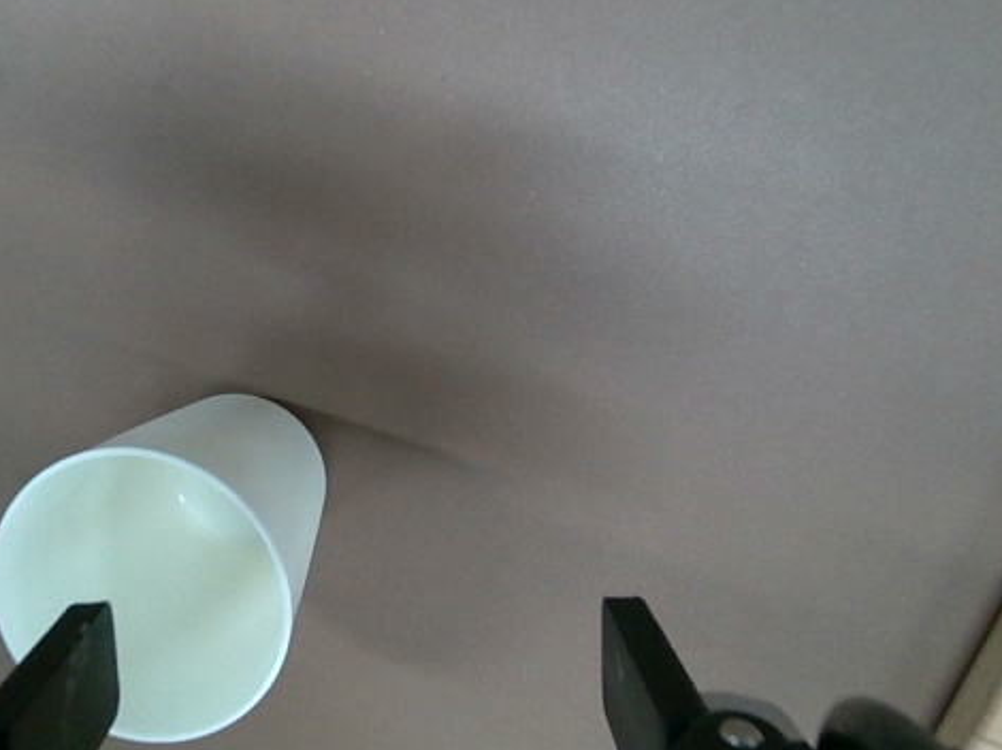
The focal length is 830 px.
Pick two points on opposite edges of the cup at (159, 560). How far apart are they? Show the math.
True span ≈ 7.3 cm
Edges: (0, 521), (300, 596)
Span in pixels = √((300 - 0)² + (596 - 521)²) = 309 px
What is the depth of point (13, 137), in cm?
25.9
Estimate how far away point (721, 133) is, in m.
0.23
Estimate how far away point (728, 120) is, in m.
0.23
